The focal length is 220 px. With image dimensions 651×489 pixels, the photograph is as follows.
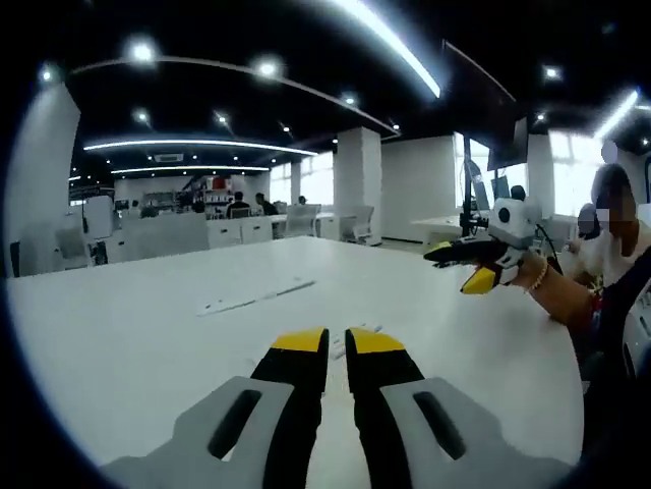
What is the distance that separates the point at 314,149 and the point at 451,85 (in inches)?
216.91

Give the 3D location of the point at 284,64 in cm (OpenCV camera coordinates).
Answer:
(-67.5, -246.8, 217.3)

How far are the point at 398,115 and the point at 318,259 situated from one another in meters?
4.298

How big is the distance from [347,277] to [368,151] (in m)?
4.259

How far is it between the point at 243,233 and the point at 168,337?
2412 mm

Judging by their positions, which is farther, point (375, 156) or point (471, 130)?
point (375, 156)

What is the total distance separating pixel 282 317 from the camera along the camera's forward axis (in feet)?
1.249

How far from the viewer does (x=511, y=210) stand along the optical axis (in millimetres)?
228

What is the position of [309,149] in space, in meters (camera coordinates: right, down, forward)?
(-0.651, -2.620, 5.618)

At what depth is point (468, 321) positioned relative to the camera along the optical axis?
31.6 centimetres

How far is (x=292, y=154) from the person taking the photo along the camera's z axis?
577.1 cm

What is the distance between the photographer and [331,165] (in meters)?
5.676

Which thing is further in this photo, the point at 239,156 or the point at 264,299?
the point at 239,156

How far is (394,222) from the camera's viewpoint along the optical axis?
5088mm

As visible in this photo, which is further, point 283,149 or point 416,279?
point 283,149

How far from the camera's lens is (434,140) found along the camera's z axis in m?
4.222

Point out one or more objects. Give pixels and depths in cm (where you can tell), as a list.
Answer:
- white table (132, 336)
- forearm (554, 290)
- long white strip (254, 297): 46.1 cm

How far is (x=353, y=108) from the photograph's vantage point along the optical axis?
3430 mm
